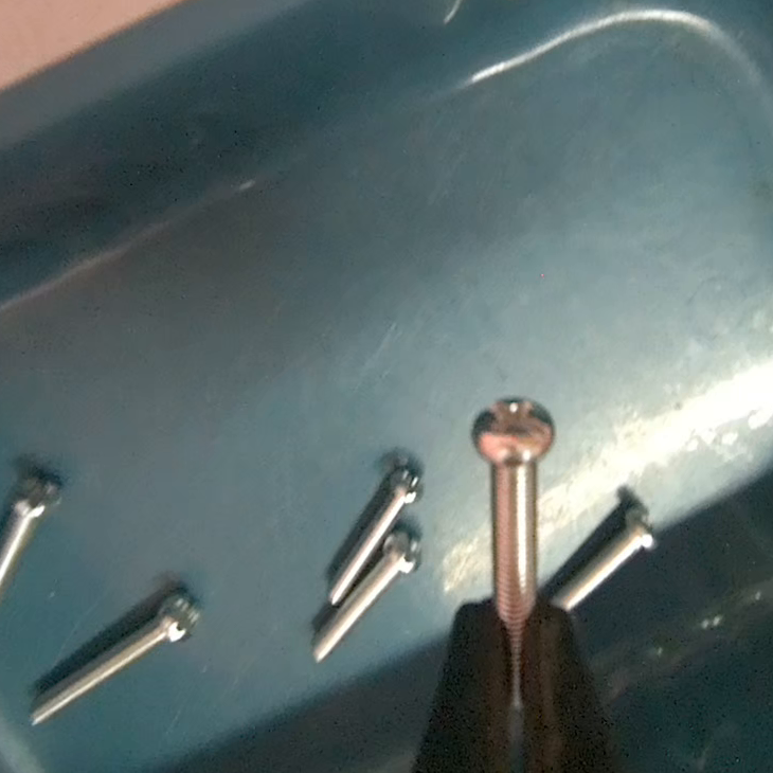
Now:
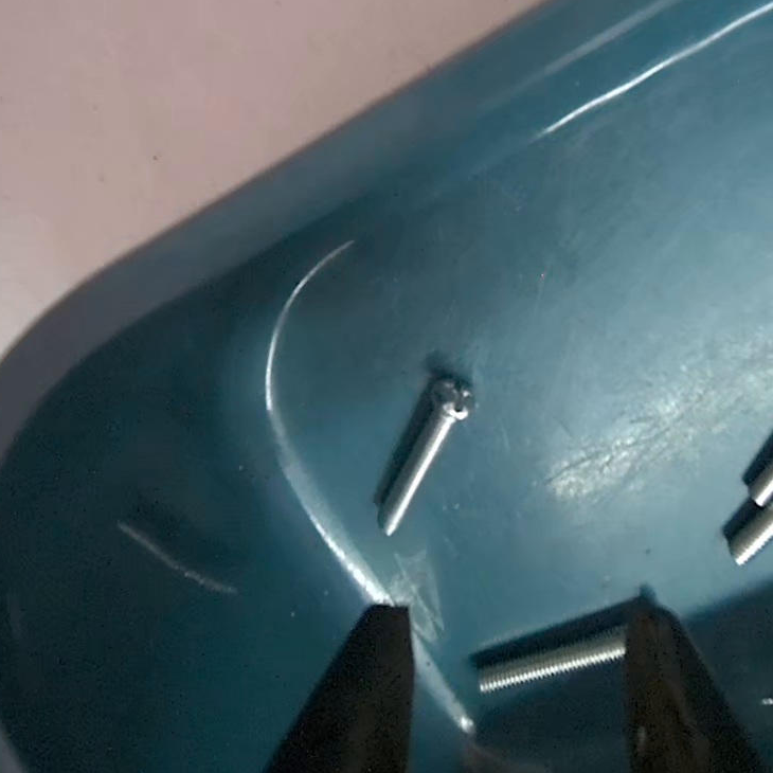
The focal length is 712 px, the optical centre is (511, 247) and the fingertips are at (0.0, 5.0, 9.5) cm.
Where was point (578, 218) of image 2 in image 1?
[154, 330]
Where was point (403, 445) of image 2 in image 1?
out of view
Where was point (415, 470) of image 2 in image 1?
[0, 563]
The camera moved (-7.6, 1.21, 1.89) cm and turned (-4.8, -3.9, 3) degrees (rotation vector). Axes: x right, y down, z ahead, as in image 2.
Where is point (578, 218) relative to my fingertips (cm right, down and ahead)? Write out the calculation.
Match in image 1: (154, 330)
Lens distortion: small
With the camera's turn undone = (154, 330) rotated by (4.8, 3.9, -3) degrees = (218, 285)
Parallax in x = 218 - 578 = -360 px
Pixels from centre = 218 - 511 = -293 px
Depth = (focal length * move right - pixels from centre * move ahead) / parallax = (712 * (-7.6) - (-293) * 1.89) / (-360) = (-5411.2 - (-553.77)) / (-360) = -4857.43 / (-360) = 13.5 cm
Right of the camera = (x - centre x) * depth / focal length = (578 - 511) * 13.5 / 712 = 1.3 cm
Down from the camera = (y - centre y) * depth / focal length = (218 - 247) * 13.5 / 712 = -0.5 cm
Offset = (right, down, depth) - fingertips = (1.3, -0.5, 13.5) - (0.0, 5.0, 9.5) = (1.3, -5.5, 4.0) cm
Would closing now pinch that exact spot? no
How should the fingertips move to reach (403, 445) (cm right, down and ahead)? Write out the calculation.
Match in image 1: out of view, so can't triangulate
Estimated depth ≈ 14.7 cm
Right of the camera ≈ -2.2 cm
Down from the camera ≈ 3.8 cm
Offset = (right, down, depth) - fingertips = (-2.2, 3.8, 14.7) - (0.0, 5.0, 9.5) = (-2.2, -1.2, 5.2) cm
Would closing now pinch that exact spot? no
